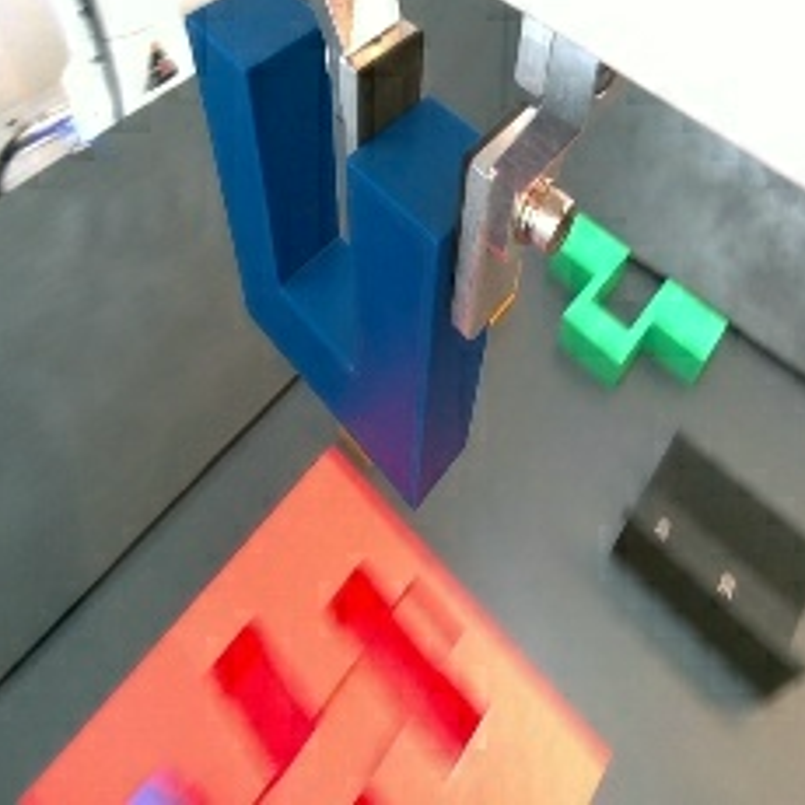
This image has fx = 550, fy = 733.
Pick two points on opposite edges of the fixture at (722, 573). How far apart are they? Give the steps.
Physical span: about 9.3 cm
Edges: (687, 618), (774, 509)
Apparent span = sqrt((774 - 687)^2 + (618 - 509)^2) = 139 px
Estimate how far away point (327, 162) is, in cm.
19.8
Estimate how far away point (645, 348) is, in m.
0.515
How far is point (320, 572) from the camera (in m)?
0.359
